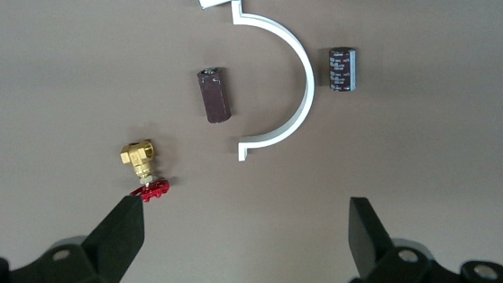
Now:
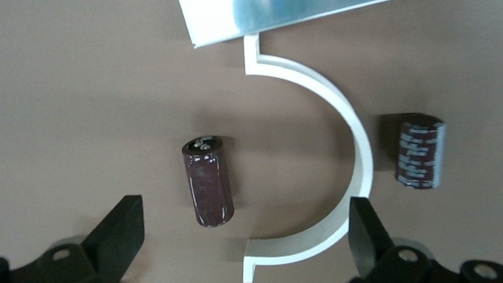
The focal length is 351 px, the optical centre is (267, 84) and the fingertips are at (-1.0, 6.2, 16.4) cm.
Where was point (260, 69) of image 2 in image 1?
[242, 21]
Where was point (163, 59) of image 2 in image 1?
[183, 18]
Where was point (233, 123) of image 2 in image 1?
[228, 58]
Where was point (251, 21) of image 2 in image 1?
out of view
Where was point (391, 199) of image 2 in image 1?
[327, 102]
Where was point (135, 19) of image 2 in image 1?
out of view
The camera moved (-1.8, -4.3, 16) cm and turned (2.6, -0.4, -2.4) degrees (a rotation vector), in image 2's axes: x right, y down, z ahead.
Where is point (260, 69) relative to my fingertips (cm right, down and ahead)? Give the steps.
Same point in image 1: (242, 21)
Lens distortion: small
With the camera's turn undone = (242, 21) rotated by (-2.6, 0.4, 2.4) degrees = (247, 36)
Disparity in y = 36 - 69 = -33 px
Pixels from centre = 36 - 84 = -48 px
Depth = (focal length × move down - pixels from centre × move ahead) / disparity = (351 × (-4.3) - (-48) × 16) / (-33) = (-1509.3 - (-768)) / (-33) = -741.3 / (-33) = 22.5 cm
Right of the camera = (x - centre x) × depth / focal length = (260 - 267) × 22.5 / 351 = -0.4 cm
Down from the camera = (y - centre y) × depth / focal length = (69 - 84) × 22.5 / 351 = -1.0 cm
Offset = (right, down, depth) - fingertips = (-0.4, -1.0, 22.5) - (-1.0, 6.2, 16.4) = (0.6, -7.2, 6.1) cm
If I closed now, would that point be between the fingertips? no
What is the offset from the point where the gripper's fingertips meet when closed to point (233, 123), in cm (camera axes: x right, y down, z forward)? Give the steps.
Same point in image 1: (228, 58)
Lens distortion: small
With the camera's turn undone = (228, 58) rotated by (-2.6, 0.4, 2.4) degrees = (231, 72)
Disparity in y = 72 - 123 = -51 px
Pixels from centre = 72 - 84 = -12 px
Depth = (focal length × move down - pixels from centre × move ahead) / disparity = (351 × (-4.3) - (-12) × 16) / (-51) = (-1509.3 - (-192)) / (-51) = -1317.3 / (-51) = 25.8 cm
Right of the camera = (x - centre x) × depth / focal length = (233 - 267) × 25.8 / 351 = -2.5 cm
Down from the camera = (y - centre y) × depth / focal length = (123 - 84) × 25.8 / 351 = 2.9 cm
Offset = (right, down, depth) - fingertips = (-2.5, 2.9, 25.8) - (-1.0, 6.2, 16.4) = (-1.5, -3.3, 9.4) cm
If I closed now, would that point be between the fingertips? no
